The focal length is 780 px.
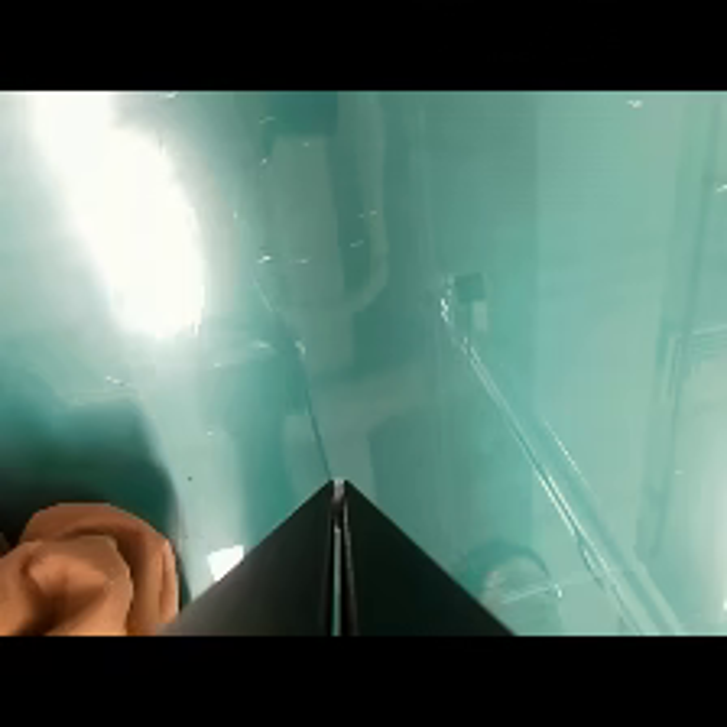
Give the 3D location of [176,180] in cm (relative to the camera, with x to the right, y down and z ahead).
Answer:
(-5.5, -6.7, 26.7)

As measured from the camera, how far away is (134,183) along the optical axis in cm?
26.6

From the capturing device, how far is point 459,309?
30.9cm

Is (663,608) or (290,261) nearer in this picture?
(290,261)

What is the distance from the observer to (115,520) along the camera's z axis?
286mm

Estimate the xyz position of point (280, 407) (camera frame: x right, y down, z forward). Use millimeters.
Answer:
(-24, 13, 321)

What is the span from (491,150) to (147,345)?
146mm

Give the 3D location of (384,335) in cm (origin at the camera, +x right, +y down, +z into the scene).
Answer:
(1.8, -1.6, 31.0)

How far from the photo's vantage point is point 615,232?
0.983 ft

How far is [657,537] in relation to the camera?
39.2 centimetres

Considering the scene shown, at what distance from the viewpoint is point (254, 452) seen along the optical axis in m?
0.331

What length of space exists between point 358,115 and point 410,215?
4.1 centimetres

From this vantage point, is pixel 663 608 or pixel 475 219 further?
pixel 663 608

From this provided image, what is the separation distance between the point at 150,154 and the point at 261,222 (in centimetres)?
4.4

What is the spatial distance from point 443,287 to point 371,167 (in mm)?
56

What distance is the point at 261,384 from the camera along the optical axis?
31.4cm

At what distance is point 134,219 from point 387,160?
91mm

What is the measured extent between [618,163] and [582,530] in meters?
0.184

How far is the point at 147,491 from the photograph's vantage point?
0.334 meters

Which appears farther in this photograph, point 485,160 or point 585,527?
point 585,527

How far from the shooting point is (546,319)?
1.039 ft
